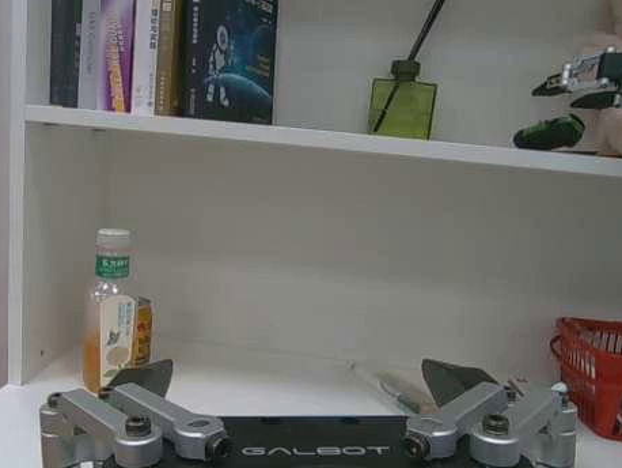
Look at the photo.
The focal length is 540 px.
Input: Please determine whether the surface at x=266, y=197 is closer to the camera than the surface at x=31, y=276.
Output: No
Input: In this photo, does the surface at x=326, y=332 lie less than 200 centimeters from the point the shot was taken from?
Output: Yes
Input: The surface at x=295, y=396 or the surface at x=232, y=238, farther from camera?
Output: The surface at x=232, y=238
Input: Q: distance between the surface at x=232, y=238 and the surface at x=584, y=333? Round it.
Output: About 53 centimeters
Input: Tell me the distance from the viewpoint to the surface at x=584, y=333. Round it.
Output: About 79 centimeters
